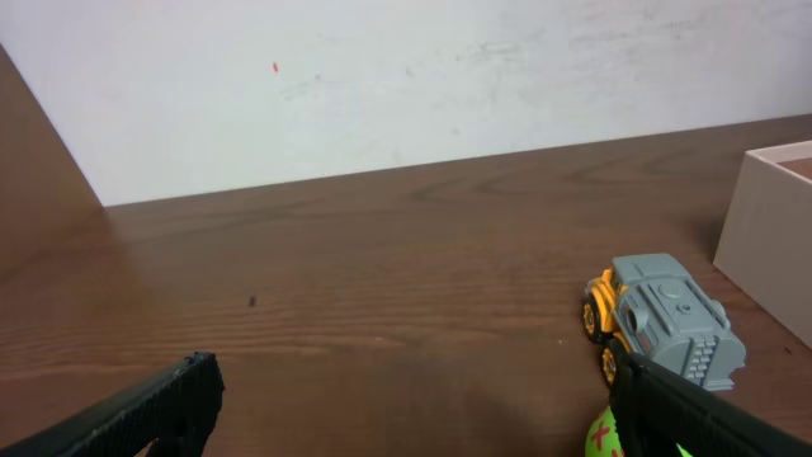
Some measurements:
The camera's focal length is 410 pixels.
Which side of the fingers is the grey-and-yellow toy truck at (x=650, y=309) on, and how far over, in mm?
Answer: Probably 136 millimetres right.
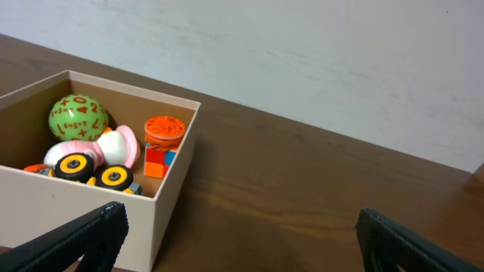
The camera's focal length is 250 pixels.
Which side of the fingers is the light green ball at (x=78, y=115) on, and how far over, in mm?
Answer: Probably 193 millimetres left.
